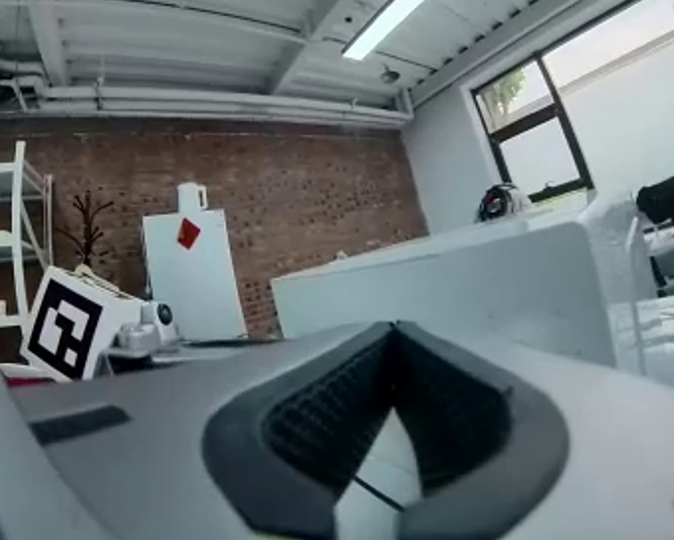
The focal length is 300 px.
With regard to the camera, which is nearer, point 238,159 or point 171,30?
point 171,30

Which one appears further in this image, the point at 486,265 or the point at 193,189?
the point at 193,189

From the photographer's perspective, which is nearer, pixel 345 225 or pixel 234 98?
pixel 234 98

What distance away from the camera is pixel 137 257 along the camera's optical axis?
2.300 meters

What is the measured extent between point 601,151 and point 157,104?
4080 mm

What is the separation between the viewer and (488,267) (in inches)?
6.46

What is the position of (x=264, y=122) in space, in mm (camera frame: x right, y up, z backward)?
(-804, 1480, -2857)

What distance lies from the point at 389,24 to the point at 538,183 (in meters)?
2.292

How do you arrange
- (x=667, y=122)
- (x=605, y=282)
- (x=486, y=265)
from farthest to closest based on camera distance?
(x=667, y=122) → (x=486, y=265) → (x=605, y=282)

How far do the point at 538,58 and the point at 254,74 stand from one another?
3.001 m

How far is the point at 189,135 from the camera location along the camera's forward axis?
2506 millimetres

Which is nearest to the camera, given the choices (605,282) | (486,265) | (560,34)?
(605,282)

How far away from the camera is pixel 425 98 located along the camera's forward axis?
3139mm

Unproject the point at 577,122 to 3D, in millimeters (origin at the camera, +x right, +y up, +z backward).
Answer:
(2370, 1319, -2095)

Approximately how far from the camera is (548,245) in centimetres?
12.9

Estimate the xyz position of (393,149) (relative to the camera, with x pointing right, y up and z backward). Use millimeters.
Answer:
(726, 1561, -3667)

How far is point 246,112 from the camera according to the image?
2534 millimetres

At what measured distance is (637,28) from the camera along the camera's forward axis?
125.3cm

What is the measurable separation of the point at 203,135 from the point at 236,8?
1.232 m

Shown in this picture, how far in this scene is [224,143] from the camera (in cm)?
267.4

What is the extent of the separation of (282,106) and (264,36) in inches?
27.39

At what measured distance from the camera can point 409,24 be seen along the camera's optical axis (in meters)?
2.022

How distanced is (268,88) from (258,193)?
1059 millimetres
